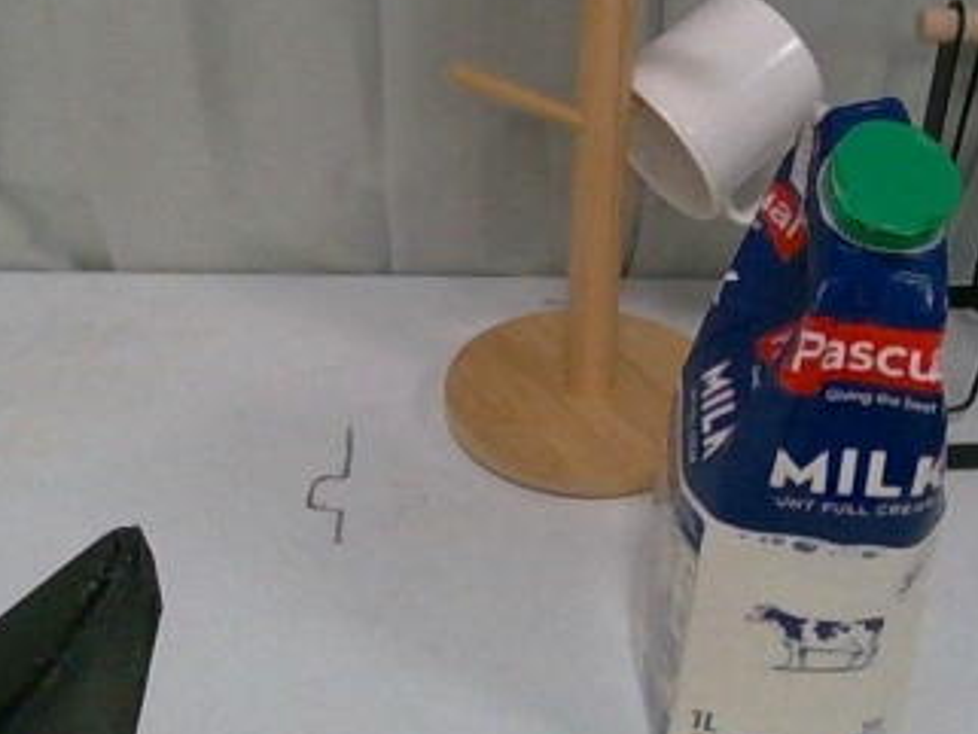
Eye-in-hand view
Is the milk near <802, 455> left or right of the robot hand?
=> Right
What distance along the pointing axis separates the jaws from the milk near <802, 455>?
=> 16.7 centimeters
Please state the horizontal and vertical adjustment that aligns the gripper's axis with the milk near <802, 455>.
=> 6.2 centimeters to the right, 12.1 centimeters down
